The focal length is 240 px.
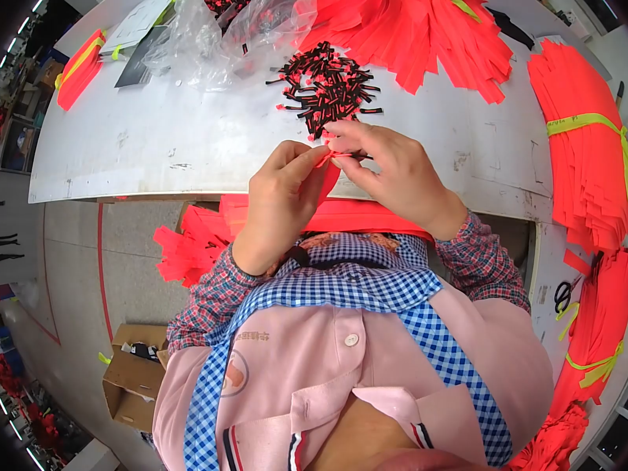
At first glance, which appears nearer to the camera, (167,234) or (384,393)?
(384,393)

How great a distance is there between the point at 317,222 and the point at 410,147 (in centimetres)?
32.6

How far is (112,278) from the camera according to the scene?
1.23 meters

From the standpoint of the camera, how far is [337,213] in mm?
487

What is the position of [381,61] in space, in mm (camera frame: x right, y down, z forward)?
(155, -411, 443)

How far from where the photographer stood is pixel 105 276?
48.52 inches

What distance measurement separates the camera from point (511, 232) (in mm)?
984

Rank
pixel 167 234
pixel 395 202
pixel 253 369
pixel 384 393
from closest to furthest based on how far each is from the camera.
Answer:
pixel 384 393 < pixel 253 369 < pixel 395 202 < pixel 167 234

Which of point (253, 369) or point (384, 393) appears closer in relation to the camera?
point (384, 393)

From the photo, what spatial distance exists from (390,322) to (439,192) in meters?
0.13

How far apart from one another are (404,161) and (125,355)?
145.5cm

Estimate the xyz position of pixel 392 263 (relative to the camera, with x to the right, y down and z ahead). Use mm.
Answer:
(128, 46, 377)

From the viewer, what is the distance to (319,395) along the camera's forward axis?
0.13 metres

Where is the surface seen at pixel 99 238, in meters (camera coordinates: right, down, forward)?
(-1.610, 0.013, 1.275)

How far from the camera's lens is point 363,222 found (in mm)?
470

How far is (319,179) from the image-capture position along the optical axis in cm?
25.1

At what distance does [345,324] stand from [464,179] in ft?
1.48

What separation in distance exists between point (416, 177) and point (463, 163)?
382 millimetres

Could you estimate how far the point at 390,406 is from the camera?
0.371 feet

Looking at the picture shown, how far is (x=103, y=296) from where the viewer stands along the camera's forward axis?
128.5cm

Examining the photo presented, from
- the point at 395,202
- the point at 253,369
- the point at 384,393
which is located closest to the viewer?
the point at 384,393

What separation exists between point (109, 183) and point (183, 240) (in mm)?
531
